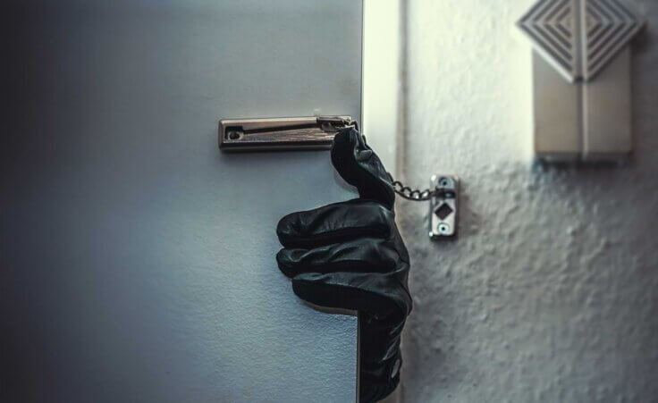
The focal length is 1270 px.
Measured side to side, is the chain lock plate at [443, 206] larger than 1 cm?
yes

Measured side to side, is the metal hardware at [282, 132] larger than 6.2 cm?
no

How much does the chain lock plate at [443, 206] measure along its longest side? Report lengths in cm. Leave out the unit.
5.1

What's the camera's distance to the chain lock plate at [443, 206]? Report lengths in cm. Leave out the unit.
103.4

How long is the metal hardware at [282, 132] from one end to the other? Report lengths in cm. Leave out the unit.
11.3

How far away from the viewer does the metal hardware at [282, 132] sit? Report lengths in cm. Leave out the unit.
103.3

